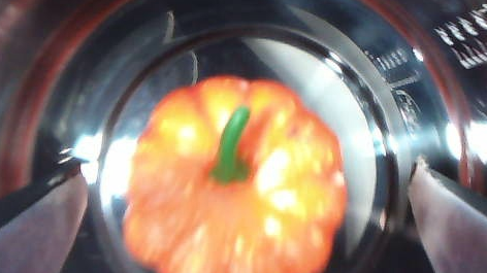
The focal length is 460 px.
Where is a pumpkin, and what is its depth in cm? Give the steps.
Pixel: (237, 192)
Endpoints: (129, 182), (345, 205)
Size in the image = √((345 − 129)² + (205 − 182)²) = 217 px
Real size ≈ 6.9 cm
Depth = focal length × real size ÷ size in the image = 460 × 6.9 ÷ 217 = 14.6 cm
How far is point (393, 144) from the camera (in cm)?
21.0
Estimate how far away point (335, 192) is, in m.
0.151
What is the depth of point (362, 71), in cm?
21.0
